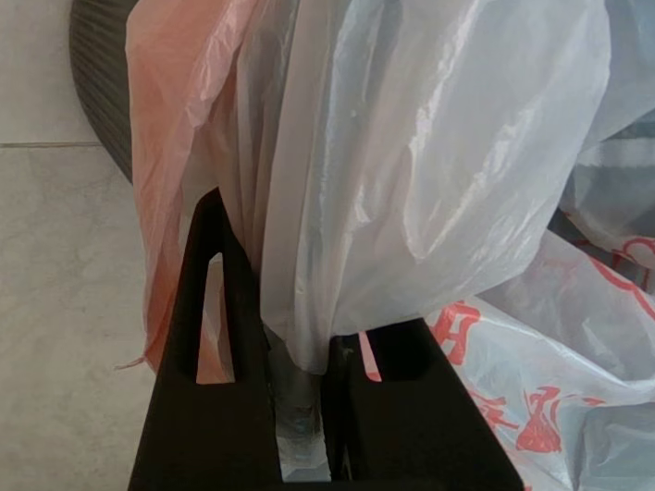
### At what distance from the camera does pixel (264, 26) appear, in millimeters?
I'd estimate 99 mm.

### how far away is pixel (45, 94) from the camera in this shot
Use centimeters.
Looks like 32.8 cm.

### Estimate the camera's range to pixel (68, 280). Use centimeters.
About 37.7 cm.

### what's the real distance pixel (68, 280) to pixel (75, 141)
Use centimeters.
It comes to 9.4 cm.

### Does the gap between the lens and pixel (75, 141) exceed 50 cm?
no

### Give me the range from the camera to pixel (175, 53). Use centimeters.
Roughly 10.5 cm.

